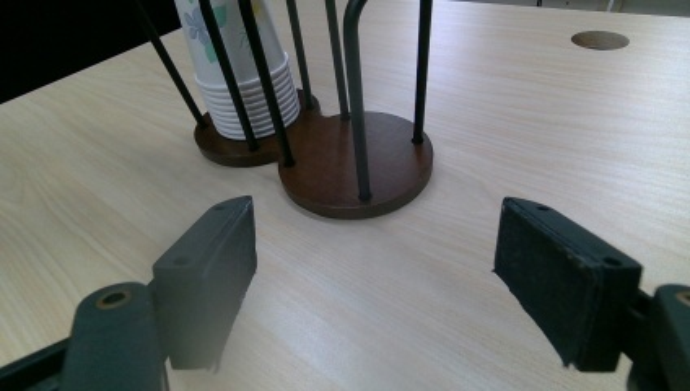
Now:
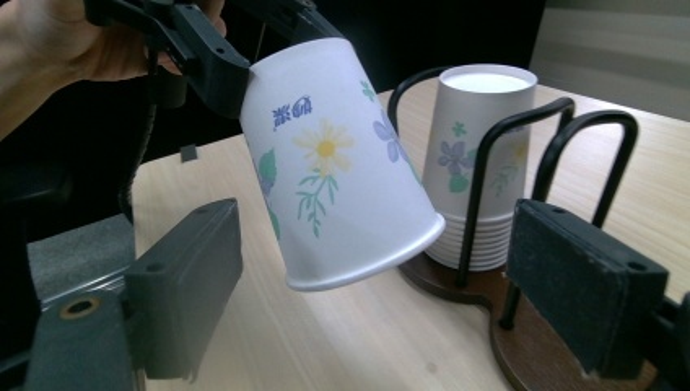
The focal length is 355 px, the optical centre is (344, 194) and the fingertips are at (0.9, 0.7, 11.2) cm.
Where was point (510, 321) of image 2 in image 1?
[291, 160]
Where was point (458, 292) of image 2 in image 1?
[252, 154]
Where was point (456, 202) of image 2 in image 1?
[217, 72]
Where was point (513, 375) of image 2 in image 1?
[296, 197]
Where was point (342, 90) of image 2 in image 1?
out of view
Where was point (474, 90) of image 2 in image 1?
out of view
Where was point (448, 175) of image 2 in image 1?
[202, 46]
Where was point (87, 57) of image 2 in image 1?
out of view
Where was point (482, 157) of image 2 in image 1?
[209, 18]
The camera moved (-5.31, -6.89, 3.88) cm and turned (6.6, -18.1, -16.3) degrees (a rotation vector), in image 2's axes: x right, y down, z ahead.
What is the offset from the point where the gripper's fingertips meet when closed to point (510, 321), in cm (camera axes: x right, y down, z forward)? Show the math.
In image 1: (291, 160)
Lens distortion: small
With the camera's turn undone = (291, 160) rotated by (-6.6, 18.1, 16.3) degrees = (409, 203)
Parallax in y = 203 − 321 = -118 px
Pixels from centre = 203 − 194 = 9 px
Depth = (focal length × move down − pixels from centre × move ahead) / parallax = (355 × (-6.89) − 9 × 3.88) / (-118) = (-2445.95 − 34.92) / (-118) = -2480.87 / (-118) = 21.0 cm
Right of the camera = (x − centre x) × depth / focal length = (510 − 344) × 21.0 / 355 = 9.8 cm
Down from the camera = (y − centre y) × depth / focal length = (321 − 194) × 21.0 / 355 = 7.5 cm
From the fingertips = (right, down, depth) − fingertips = (9.8, 7.5, 21.0) − (0.9, 0.7, 11.2) = (8.9, 6.8, 9.8) cm
Between the fingers? no
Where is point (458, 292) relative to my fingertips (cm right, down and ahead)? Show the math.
In image 1: (252, 154)
Lens distortion: small
With the camera's turn undone = (252, 154) rotated by (-6.6, 18.1, 16.3) degrees = (374, 188)
Parallax in y = 188 − 292 = -104 px
Pixels from centre = 188 − 194 = -6 px
Depth = (focal length × move down − pixels from centre × move ahead) / parallax = (355 × (-6.89) − (-6) × 3.88) / (-104) = (-2445.95 − (-23.28)) / (-104) = -2422.67 / (-104) = 23.3 cm
Right of the camera = (x − centre x) × depth / focal length = (458 − 344) × 23.3 / 355 = 7.5 cm
Down from the camera = (y − centre y) × depth / focal length = (292 − 194) × 23.3 / 355 = 6.4 cm
From the fingertips = (right, down, depth) − fingertips = (7.5, 6.4, 23.3) − (0.9, 0.7, 11.2) = (6.6, 5.7, 12.1) cm
Between the fingers? no
